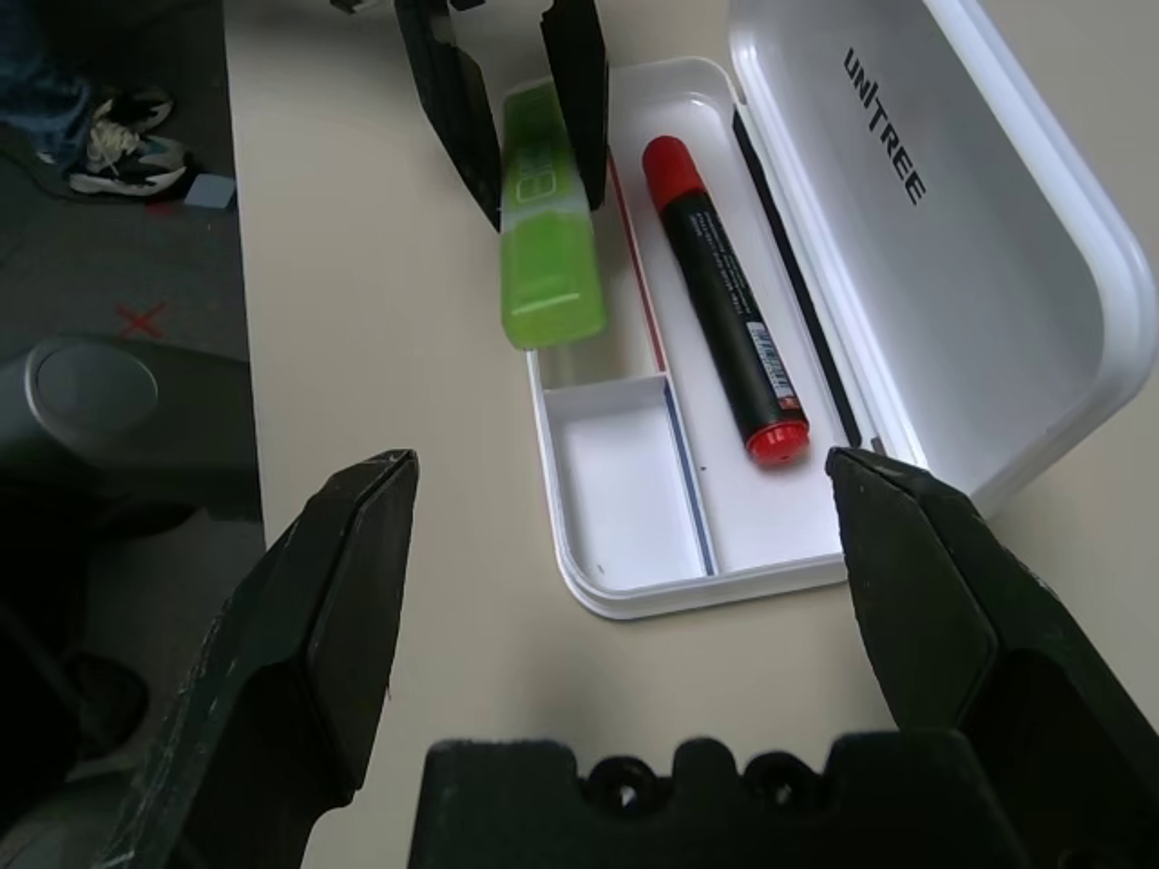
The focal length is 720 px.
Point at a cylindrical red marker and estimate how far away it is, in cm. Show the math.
Pixel: (757, 388)
Opposite edges: (696, 310), (750, 289)
Apparent span = √((750 - 696)² + (310 - 289)²) = 58 px
Real span ≈ 1.7 cm
Depth = focal length · real span / apparent span = 720 · 1.7 / 58 = 21.1 cm
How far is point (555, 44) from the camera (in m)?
0.19
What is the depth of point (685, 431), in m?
0.21
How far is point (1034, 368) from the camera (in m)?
0.13
